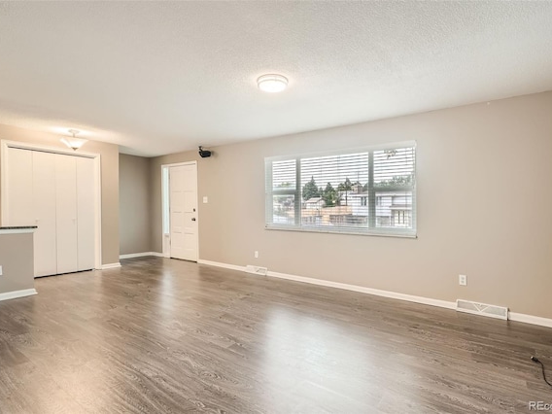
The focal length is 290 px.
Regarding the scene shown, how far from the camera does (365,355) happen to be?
7.86ft

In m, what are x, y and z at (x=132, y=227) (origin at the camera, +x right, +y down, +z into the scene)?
(-3.45, 0.51, 7.15)

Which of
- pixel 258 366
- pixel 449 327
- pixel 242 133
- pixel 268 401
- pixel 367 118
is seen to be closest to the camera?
pixel 268 401

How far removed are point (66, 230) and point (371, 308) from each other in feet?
17.3

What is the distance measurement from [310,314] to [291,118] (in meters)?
2.54

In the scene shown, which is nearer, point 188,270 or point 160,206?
point 188,270

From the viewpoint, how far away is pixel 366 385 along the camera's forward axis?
6.54ft

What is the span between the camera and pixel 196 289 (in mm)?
4349

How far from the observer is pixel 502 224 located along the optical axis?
10.5ft

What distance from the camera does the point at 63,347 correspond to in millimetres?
2551

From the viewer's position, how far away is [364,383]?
6.61 ft

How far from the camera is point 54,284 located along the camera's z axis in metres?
4.65

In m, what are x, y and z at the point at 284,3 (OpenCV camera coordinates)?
(0.05, -1.22, 1.76)

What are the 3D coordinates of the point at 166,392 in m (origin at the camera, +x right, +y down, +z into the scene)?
(-0.71, 1.21, 1.93)

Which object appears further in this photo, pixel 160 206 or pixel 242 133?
pixel 160 206

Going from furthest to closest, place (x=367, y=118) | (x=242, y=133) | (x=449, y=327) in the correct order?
(x=242, y=133) > (x=367, y=118) > (x=449, y=327)

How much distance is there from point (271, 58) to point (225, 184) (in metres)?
3.64

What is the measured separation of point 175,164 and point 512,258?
6.29 metres

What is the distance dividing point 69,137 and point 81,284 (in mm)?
2492

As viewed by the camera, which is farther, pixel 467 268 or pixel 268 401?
pixel 467 268

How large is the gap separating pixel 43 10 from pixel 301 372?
2.93 metres

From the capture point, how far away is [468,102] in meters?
3.34

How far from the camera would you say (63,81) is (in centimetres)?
287
